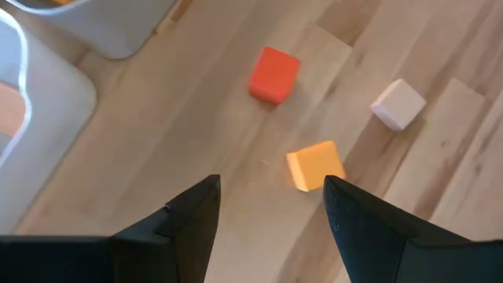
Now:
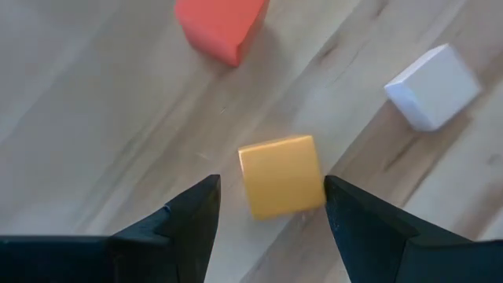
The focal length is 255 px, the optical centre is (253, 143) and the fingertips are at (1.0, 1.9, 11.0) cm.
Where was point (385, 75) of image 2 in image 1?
[368, 99]
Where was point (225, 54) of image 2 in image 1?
[275, 100]
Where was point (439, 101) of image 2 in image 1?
[402, 112]
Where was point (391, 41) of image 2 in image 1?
[369, 78]
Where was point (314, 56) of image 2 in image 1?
[325, 93]
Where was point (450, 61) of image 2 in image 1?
[405, 89]
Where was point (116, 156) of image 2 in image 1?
[213, 166]
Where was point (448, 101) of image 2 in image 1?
[407, 111]
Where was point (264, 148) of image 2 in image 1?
[303, 152]
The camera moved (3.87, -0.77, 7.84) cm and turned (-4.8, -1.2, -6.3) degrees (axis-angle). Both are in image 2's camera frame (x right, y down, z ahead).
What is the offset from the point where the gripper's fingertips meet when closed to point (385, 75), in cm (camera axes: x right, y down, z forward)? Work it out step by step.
Same point in image 1: (368, 99)
Lens distortion: small, but the point shifts too little to triangulate reliably
Depth ≈ 13.6 cm
Right of the camera = (x − centre x) × depth ÷ focal length = (385 − 253) × 13.6 ÷ 255 = 7.0 cm
Down from the camera = (y − centre y) × depth ÷ focal length = (75 − 143) × 13.6 ÷ 255 = -3.6 cm
From the fingertips = (right, down, depth) − fingertips = (7.0, -3.6, 13.6) − (1.0, 1.9, 11.0) = (6.0, -5.5, 2.6) cm
Between the fingers? no
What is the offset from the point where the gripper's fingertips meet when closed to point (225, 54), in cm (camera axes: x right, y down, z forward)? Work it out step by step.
Same point in image 1: (275, 100)
Lens distortion: small
Without the rotation = (275, 100) rotated by (4.8, 1.2, 6.3) degrees = (287, 81)
Parallax in x = 287 − 225 = 62 px
Pixels from centre = 287 − 253 = 34 px
Depth = (focal length × move right − pixels from centre × move ahead) ÷ parallax = (255 × 3.87 − 34 × 7.84) ÷ 62 = (986.85 − 266.56) ÷ 62 = 720.29 ÷ 62 = 11.6 cm
Right of the camera = (x − centre x) × depth ÷ focal length = (225 − 253) × 11.6 ÷ 255 = -1.3 cm
Down from the camera = (y − centre y) × depth ÷ focal length = (54 − 143) × 11.6 ÷ 255 = -4.0 cm
From the fingertips = (right, down, depth) − fingertips = (-1.3, -4.0, 11.6) − (1.0, 1.9, 11.0) = (-2.3, -5.9, 0.6) cm
Between the fingers? no
